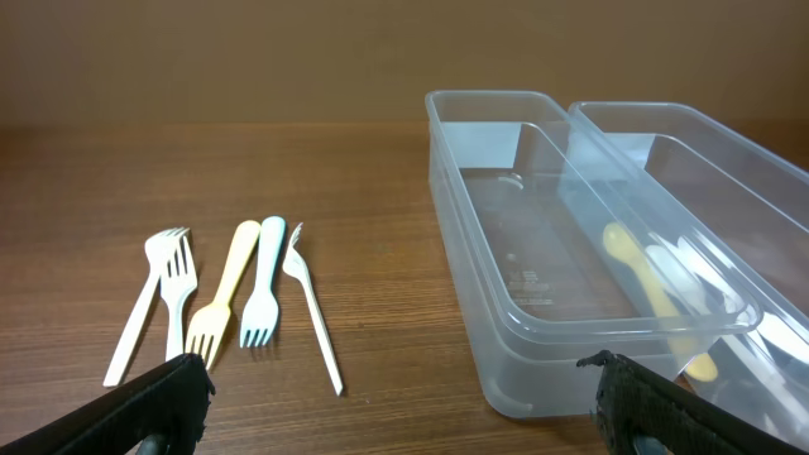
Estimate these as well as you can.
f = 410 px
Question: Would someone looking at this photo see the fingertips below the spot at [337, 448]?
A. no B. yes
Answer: A.

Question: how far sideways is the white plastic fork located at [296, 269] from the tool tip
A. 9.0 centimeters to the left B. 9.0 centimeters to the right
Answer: A.

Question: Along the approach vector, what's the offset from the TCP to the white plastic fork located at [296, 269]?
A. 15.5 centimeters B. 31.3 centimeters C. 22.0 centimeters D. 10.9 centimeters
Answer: C.

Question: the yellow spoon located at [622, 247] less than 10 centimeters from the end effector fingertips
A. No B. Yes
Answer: A.

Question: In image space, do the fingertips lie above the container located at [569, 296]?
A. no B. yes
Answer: A.

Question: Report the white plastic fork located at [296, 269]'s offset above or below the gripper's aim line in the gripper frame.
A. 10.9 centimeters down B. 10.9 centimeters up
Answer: A.

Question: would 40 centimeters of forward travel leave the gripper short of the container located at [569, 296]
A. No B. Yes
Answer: A.

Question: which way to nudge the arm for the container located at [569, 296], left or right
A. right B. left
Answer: A.

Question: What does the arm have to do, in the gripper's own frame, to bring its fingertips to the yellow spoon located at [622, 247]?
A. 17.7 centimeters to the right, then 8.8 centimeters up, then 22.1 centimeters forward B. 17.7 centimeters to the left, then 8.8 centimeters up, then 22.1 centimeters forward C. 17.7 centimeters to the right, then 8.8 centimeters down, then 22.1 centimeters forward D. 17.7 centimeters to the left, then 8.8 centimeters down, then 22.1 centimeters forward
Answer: C.

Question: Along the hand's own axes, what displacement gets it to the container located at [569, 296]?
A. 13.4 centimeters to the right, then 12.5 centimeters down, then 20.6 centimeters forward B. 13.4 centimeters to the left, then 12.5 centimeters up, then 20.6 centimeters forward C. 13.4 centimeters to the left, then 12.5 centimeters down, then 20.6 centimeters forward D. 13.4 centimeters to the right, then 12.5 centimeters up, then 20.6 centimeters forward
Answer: A.

